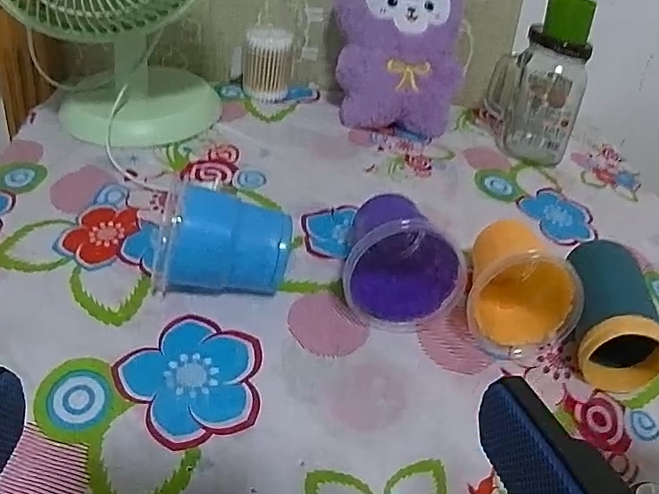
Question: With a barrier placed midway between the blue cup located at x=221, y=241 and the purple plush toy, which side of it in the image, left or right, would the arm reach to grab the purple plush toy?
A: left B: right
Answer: B

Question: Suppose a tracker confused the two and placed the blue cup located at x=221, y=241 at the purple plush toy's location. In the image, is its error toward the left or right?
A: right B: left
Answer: A

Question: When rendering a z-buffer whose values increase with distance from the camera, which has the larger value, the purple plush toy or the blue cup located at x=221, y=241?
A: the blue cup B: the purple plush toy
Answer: B

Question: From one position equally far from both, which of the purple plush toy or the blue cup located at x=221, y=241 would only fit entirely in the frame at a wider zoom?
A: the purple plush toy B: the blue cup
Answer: A

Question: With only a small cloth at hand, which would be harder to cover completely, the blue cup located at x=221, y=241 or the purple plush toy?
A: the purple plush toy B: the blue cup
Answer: A

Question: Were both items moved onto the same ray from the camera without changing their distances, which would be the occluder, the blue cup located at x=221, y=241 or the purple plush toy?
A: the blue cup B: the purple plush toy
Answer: A

